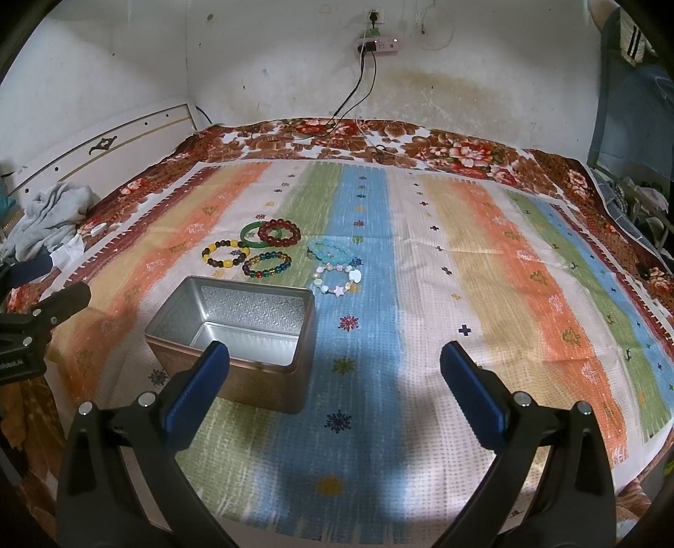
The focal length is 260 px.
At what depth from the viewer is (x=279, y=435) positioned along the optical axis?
7.32 inches

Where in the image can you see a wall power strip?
(379,44)

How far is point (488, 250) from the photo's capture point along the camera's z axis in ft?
1.364

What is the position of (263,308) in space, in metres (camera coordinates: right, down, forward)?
(-0.076, 0.037, 0.259)

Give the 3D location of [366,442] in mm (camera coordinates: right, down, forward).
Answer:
(25, 141, 182)

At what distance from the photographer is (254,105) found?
1049mm

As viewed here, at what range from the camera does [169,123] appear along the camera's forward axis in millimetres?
914

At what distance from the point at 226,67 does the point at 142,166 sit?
65.6cm

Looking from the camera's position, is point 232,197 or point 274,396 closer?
point 274,396

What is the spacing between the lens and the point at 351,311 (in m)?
0.306

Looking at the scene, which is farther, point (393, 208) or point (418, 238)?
point (393, 208)

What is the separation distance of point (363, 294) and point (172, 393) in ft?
0.915

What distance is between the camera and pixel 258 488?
0.147 meters

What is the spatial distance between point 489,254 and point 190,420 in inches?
18.70

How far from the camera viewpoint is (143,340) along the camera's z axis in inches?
9.62

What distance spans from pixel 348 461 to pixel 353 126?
3.723ft

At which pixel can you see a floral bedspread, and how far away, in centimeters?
[455, 152], 83.7 centimeters

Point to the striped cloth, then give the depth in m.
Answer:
(485, 270), 0.373 m

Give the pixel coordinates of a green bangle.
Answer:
[252,234]

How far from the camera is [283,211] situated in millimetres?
507

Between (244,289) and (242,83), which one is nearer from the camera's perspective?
(244,289)
